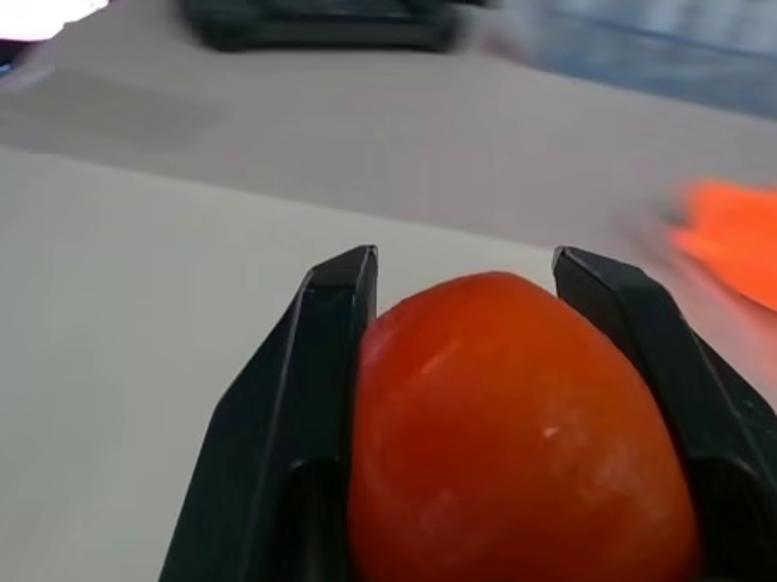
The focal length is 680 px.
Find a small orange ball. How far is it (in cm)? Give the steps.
Position in the image: (516, 457)
Opposite edges: (354, 442), (667, 435)
Span in the image = sqrt((667 - 354)**2 + (442 - 435)**2) = 313 px
True span ~ 2.9 cm
Depth = focal length * true span / span in the image = 680 * 2.9 / 313 = 6.3 cm
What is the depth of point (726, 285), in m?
0.30
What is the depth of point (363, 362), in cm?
7.0
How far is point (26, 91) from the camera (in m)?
0.35
